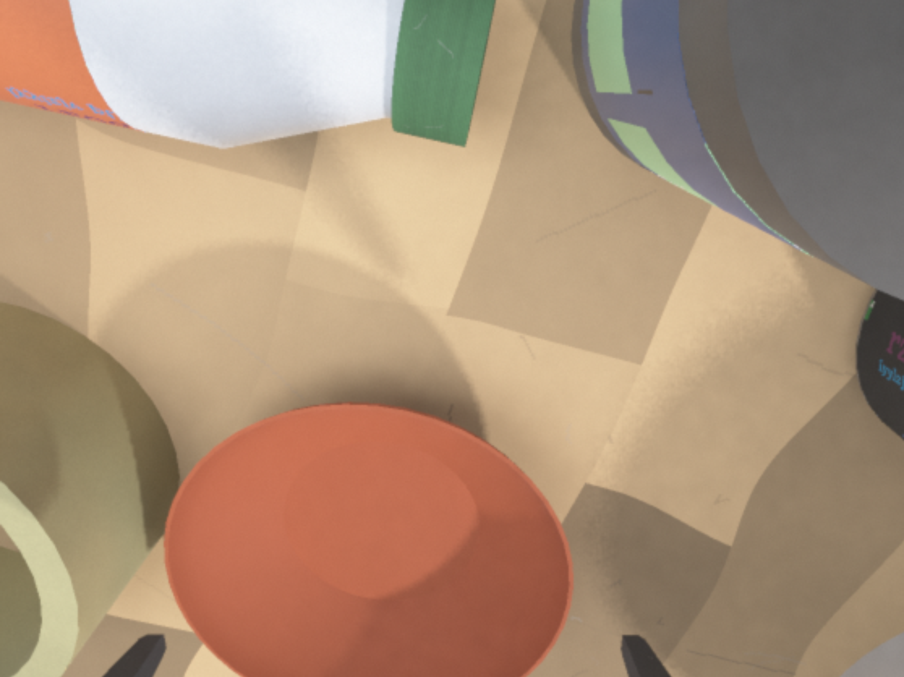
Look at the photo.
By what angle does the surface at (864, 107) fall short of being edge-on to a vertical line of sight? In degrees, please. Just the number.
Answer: 35
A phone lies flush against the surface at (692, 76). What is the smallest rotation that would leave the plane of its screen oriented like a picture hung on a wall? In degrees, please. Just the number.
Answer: 1
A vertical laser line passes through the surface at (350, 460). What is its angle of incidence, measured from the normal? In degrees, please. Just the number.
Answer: 0
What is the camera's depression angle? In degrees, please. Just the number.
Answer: 68
